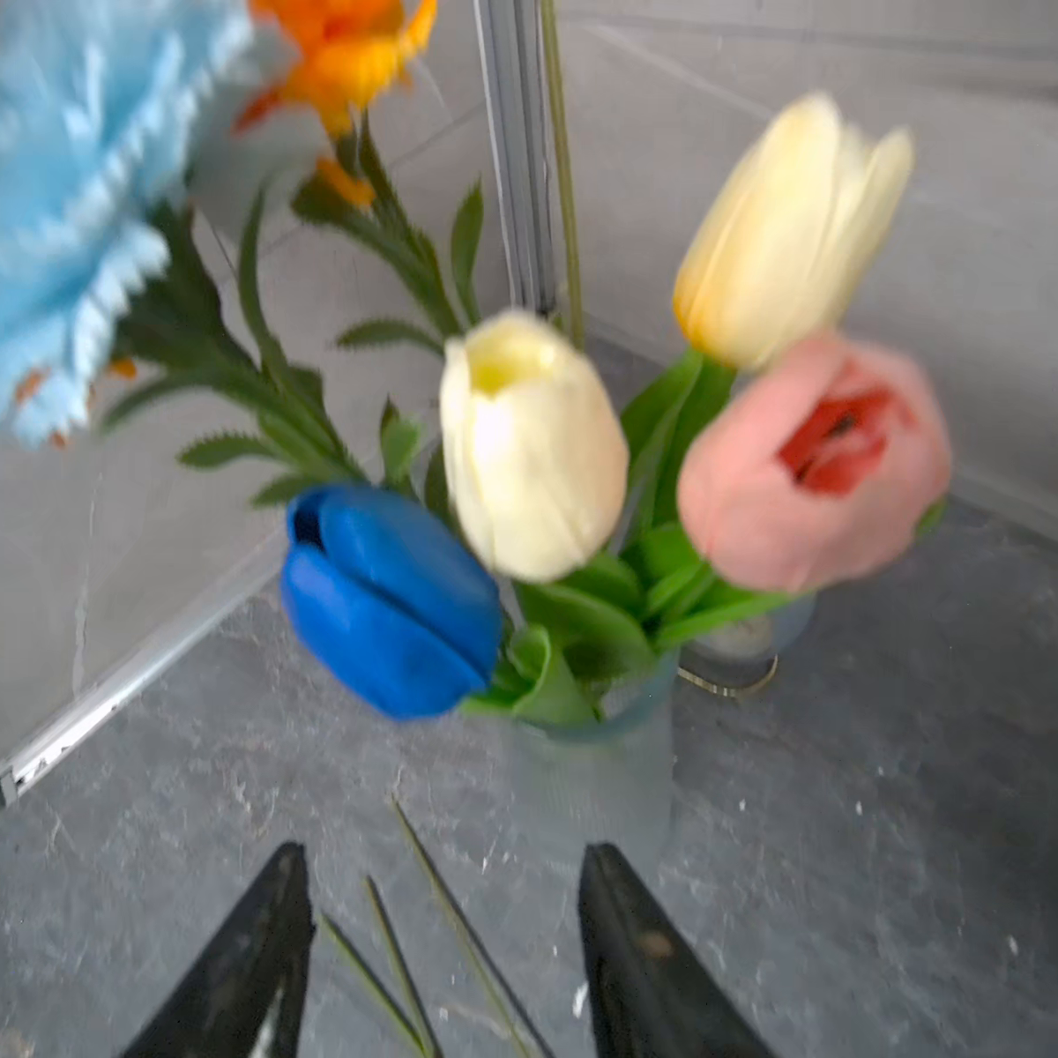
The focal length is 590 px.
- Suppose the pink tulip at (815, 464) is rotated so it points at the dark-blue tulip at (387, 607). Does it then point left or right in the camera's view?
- Left
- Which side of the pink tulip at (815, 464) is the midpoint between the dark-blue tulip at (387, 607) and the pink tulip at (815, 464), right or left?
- Left
